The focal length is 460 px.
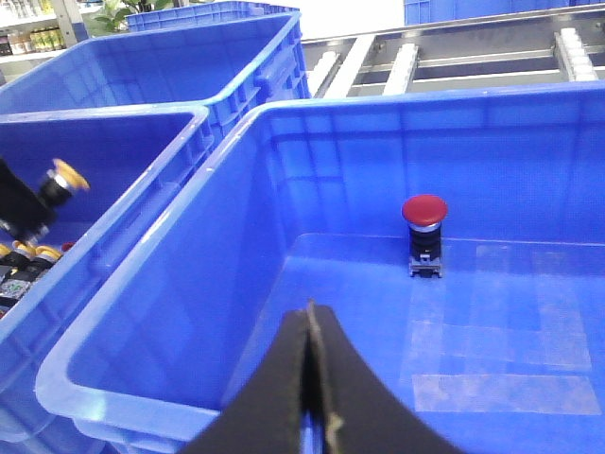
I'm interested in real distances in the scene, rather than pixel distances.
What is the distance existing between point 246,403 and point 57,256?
56.2 cm

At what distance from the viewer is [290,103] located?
17.82 inches

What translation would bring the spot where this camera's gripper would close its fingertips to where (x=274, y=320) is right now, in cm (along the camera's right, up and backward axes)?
(-2.7, -6.8, -33.2)

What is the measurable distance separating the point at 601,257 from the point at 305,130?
0.298 meters

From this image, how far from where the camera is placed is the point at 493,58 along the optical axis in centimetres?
98.8

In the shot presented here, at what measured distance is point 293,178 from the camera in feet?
1.628

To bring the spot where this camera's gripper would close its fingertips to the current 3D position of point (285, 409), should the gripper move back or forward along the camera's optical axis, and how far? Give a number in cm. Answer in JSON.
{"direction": "back", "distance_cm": 4.4}

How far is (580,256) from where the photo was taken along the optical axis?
0.436 m

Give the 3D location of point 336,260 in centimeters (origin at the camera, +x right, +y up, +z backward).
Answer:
(3.9, -4.7, -49.7)

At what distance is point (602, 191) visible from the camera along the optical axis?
40.9cm

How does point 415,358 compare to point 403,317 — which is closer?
point 415,358

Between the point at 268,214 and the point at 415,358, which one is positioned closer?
the point at 415,358

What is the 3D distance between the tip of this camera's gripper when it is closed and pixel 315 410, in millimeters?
22

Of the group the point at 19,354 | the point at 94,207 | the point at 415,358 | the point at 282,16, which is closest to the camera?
the point at 19,354

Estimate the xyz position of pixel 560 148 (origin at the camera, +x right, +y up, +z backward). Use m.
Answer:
(0.220, 0.057, -0.396)

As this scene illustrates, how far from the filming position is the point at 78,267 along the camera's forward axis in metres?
0.319

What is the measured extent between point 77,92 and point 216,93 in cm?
23.9

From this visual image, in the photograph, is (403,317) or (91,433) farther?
(403,317)

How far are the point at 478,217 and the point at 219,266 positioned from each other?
25.7 centimetres

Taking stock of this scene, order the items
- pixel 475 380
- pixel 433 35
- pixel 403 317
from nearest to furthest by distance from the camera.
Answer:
1. pixel 475 380
2. pixel 403 317
3. pixel 433 35

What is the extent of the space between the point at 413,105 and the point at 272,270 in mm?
215

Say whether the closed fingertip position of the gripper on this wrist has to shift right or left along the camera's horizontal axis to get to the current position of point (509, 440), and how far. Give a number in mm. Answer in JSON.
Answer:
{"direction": "right", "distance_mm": 143}

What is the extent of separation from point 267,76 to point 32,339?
413 millimetres

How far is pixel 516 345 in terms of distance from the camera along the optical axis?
1.248 ft

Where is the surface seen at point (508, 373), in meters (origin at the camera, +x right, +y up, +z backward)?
(0.162, -0.122, -0.364)

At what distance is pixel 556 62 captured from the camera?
93.5 centimetres

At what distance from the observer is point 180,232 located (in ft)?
1.092
